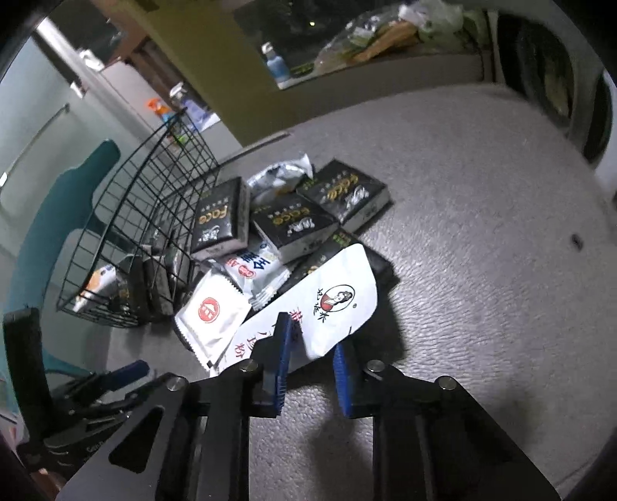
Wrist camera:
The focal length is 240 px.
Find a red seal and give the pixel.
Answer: (210, 312)
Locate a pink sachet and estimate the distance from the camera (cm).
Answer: Pink sachet not found.
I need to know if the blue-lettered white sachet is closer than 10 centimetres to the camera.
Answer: No.
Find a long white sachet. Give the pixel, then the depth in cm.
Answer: (339, 305), 11.2 centimetres
